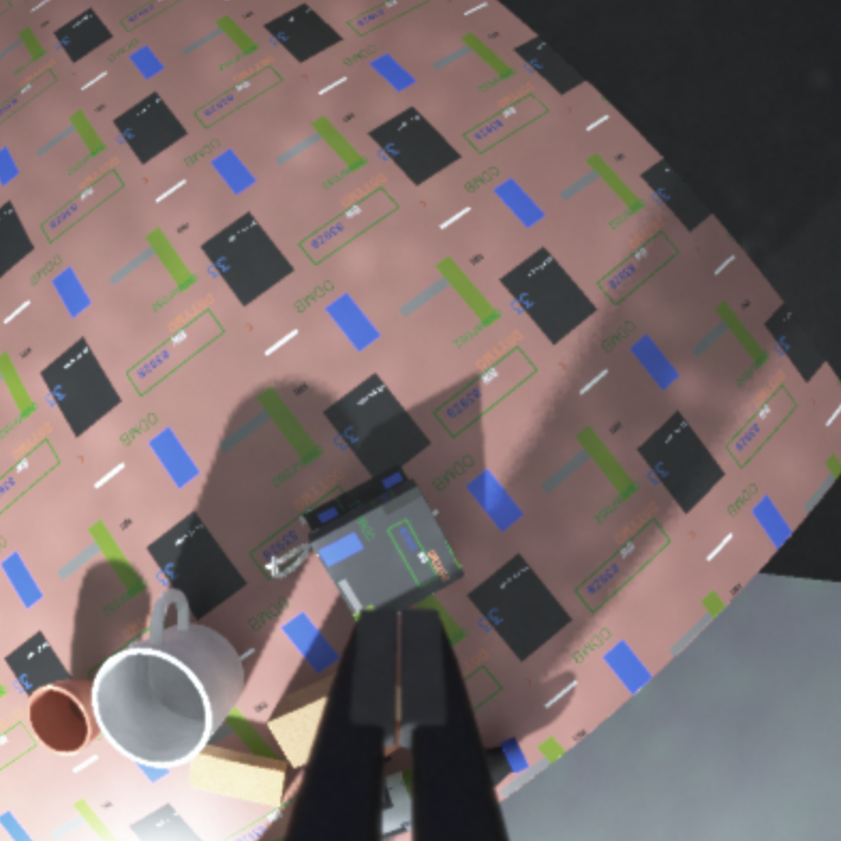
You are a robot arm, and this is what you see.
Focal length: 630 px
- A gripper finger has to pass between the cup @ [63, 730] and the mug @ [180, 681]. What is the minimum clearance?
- Approx. 1.3 in.
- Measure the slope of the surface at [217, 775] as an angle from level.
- Approx. 0 deg.
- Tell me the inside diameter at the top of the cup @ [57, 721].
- Approx. 2.2 in.
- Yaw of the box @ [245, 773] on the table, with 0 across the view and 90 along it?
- Approx. 8 deg.
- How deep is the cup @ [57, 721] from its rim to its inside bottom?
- Approx. 2.3 in.
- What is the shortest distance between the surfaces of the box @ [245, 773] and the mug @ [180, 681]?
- Approx. 0.8 in.
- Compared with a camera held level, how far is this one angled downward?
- Approx. 81 deg.
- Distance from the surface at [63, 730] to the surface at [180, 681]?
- Approx. 4.7 in.
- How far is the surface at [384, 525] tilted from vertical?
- Approx. 69 deg.
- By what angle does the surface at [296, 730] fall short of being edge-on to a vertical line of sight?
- Approx. 90 deg.
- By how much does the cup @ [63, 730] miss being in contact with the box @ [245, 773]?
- Approx. 3.1 in.
